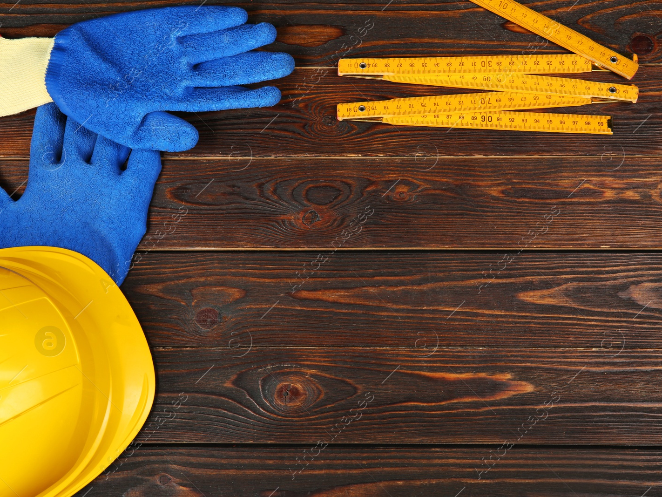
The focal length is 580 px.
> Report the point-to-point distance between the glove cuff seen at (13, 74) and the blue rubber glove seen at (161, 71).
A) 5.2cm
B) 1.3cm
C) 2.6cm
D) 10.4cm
D) 10.4cm
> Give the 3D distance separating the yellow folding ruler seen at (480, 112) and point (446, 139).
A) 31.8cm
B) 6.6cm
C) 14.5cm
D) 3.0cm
D) 3.0cm
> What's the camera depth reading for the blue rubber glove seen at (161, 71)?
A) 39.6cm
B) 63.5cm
A) 39.6cm
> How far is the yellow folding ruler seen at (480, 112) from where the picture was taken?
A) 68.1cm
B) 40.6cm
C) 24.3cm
B) 40.6cm
